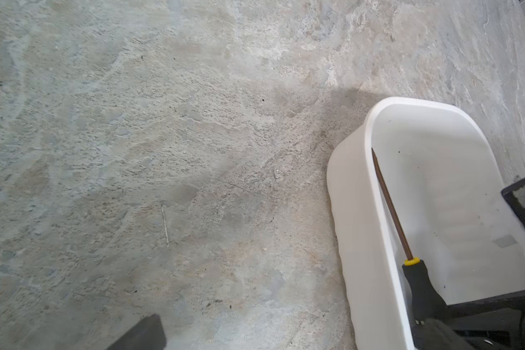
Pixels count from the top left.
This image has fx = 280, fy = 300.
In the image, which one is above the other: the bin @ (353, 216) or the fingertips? In the image, the bin @ (353, 216) is above the fingertips.
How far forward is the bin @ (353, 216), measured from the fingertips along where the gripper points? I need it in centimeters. About 10 cm.
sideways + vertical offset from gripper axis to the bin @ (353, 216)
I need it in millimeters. It's 38 mm right and 37 mm down in the gripper's frame.
